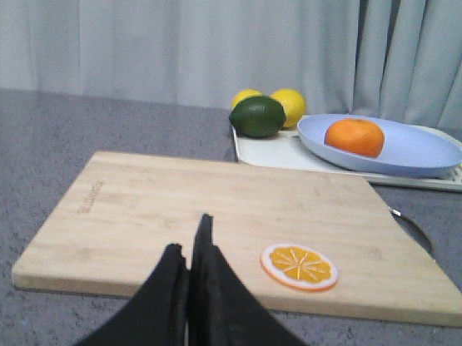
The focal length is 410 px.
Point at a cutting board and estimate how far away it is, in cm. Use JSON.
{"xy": [131, 204], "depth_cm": 39.2}
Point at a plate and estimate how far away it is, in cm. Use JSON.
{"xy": [414, 153], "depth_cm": 63.8}
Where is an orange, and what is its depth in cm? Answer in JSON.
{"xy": [359, 136], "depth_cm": 54.1}
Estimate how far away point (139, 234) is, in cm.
34.4
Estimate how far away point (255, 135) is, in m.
0.642
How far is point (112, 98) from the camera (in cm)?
81.4
